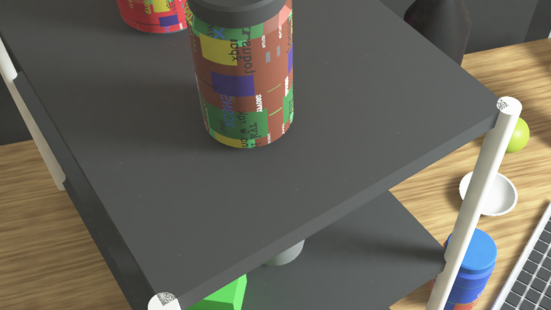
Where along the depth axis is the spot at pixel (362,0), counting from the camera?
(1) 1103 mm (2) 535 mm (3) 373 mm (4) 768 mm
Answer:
2
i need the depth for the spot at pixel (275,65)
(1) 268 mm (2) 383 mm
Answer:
2
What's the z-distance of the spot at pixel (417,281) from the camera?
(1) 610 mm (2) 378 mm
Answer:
1
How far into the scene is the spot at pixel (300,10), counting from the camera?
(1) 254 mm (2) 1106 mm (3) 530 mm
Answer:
3
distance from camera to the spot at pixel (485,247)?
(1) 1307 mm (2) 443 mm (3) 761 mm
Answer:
3
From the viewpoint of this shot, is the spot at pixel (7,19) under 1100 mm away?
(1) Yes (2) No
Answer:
1
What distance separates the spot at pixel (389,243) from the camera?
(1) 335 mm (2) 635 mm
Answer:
2
